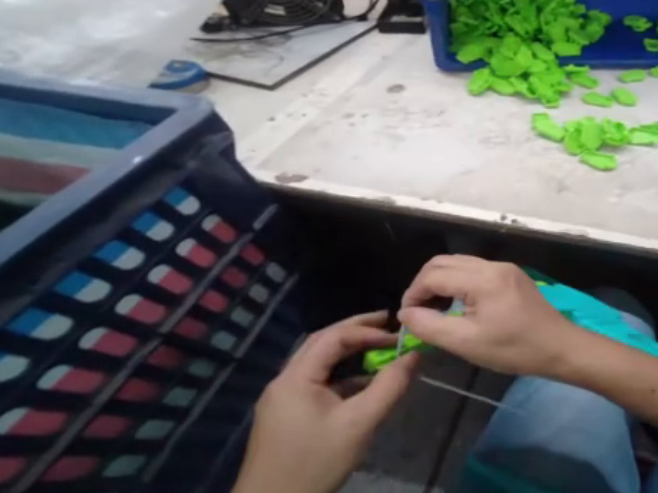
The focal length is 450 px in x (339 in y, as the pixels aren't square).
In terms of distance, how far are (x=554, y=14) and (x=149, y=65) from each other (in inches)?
19.23

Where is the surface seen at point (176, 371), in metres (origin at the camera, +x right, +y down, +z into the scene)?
(-0.106, 0.129, 0.520)

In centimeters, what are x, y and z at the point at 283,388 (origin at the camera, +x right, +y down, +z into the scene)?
(-1.6, 9.7, 31.0)

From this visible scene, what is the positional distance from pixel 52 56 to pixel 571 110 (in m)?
0.557

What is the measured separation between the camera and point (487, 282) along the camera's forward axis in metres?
0.266

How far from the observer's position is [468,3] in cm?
54.3

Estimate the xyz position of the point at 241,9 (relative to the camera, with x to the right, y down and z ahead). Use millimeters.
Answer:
(-128, -429, 685)

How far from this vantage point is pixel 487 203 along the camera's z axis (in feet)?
1.383

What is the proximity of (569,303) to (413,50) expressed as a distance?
19.16 inches

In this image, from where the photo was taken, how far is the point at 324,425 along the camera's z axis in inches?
11.50

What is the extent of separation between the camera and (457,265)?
296 millimetres

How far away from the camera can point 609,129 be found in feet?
1.315

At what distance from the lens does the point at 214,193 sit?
0.456 m

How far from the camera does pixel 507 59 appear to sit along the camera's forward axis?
0.495 m

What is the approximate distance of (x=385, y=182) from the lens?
0.476 metres
